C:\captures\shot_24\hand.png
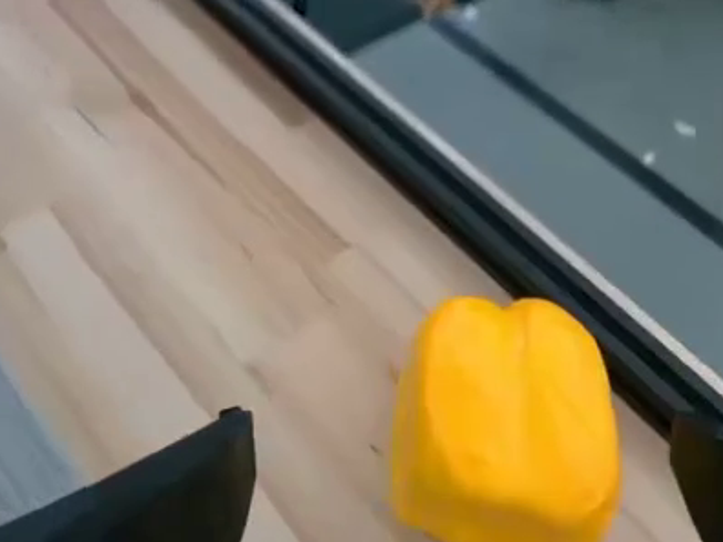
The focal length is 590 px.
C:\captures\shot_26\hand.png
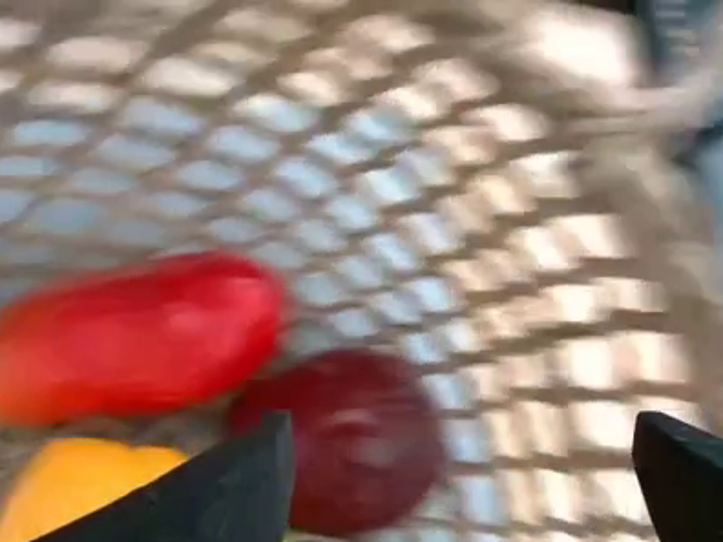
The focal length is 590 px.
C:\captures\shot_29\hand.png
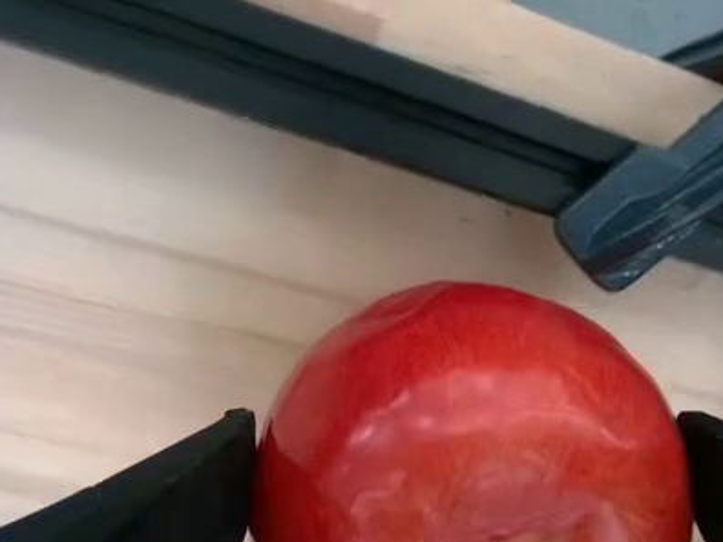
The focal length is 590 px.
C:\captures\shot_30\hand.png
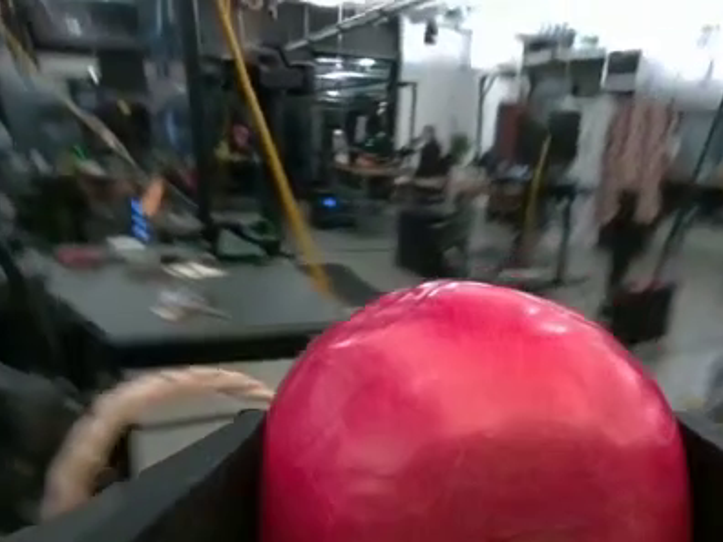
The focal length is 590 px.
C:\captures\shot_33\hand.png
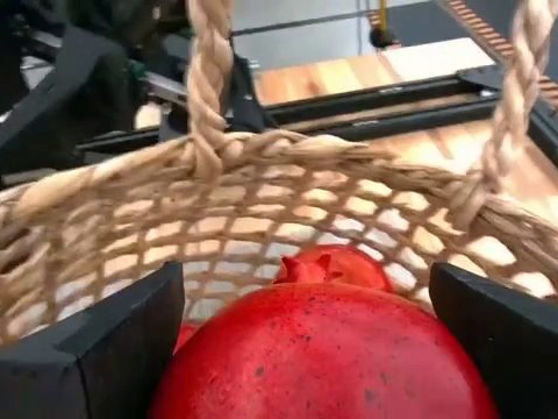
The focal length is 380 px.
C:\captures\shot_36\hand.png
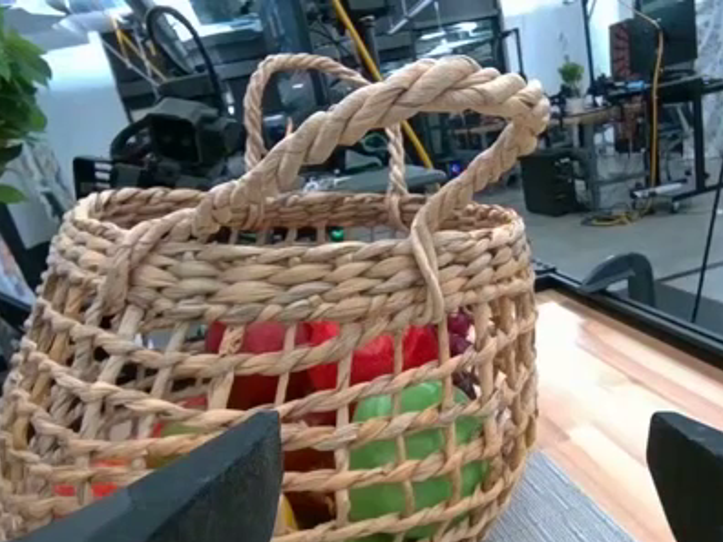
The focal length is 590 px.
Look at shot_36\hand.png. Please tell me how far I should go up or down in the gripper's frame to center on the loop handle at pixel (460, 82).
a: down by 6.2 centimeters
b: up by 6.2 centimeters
b
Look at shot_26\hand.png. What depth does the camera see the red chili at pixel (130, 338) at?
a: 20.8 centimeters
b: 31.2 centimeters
a
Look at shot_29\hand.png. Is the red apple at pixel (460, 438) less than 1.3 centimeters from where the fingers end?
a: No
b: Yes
a
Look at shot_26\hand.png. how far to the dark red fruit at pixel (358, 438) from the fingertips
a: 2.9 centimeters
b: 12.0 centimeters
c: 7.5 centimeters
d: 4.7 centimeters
b
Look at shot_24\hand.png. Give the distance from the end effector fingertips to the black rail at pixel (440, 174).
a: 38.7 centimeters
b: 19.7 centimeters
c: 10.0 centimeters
b
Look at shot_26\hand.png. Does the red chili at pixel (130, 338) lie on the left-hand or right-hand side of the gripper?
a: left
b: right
a
